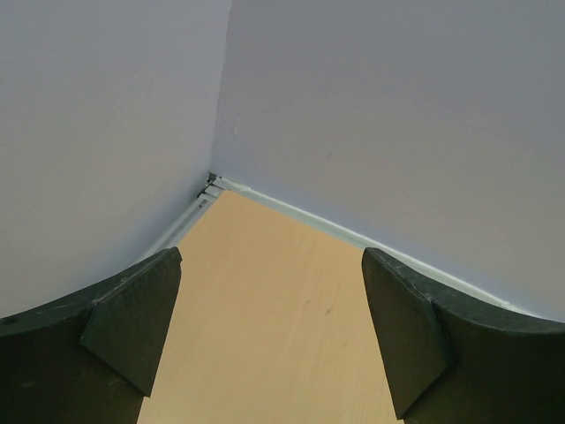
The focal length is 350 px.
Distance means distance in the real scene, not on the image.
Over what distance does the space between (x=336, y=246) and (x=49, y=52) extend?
0.484 metres

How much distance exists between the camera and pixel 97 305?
3.38 inches

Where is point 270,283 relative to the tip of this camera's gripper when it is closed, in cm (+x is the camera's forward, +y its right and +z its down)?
(37.3, -1.6, 8.4)

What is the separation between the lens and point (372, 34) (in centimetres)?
44.9

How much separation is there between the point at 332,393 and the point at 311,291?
14.9cm

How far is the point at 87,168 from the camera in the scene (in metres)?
0.354

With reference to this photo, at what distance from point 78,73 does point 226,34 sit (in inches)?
11.01

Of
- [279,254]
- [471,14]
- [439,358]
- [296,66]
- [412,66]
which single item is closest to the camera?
[439,358]

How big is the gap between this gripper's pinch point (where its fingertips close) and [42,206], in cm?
27.8

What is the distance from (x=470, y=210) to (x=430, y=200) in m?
0.062

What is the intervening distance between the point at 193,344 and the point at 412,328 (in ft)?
1.253

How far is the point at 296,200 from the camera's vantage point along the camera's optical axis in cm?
67.0

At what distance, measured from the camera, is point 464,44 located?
420 mm

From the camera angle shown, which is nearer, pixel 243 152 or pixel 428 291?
pixel 428 291

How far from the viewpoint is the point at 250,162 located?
2.142ft

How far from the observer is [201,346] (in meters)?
0.425

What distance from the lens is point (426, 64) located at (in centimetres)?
44.8

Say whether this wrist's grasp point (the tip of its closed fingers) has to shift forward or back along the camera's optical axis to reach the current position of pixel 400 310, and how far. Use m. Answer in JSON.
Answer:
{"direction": "back", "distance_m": 0.044}

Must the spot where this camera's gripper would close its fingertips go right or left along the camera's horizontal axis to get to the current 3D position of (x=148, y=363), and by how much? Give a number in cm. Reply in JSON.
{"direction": "left", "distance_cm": 4.0}

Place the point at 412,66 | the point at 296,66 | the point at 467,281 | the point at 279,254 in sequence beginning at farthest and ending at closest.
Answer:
the point at 467,281 → the point at 279,254 → the point at 296,66 → the point at 412,66

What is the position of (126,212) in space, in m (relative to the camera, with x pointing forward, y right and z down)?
(0.464, -0.213, -0.006)

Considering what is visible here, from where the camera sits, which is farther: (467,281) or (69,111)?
(467,281)

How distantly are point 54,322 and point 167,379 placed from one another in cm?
36.4

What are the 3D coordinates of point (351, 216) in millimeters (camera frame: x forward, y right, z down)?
(647, 125, 0)

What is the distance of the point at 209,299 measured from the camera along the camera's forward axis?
477 mm

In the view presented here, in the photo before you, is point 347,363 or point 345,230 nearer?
point 347,363

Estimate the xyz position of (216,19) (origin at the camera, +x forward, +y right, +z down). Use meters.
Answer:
(0.469, -0.093, -0.270)
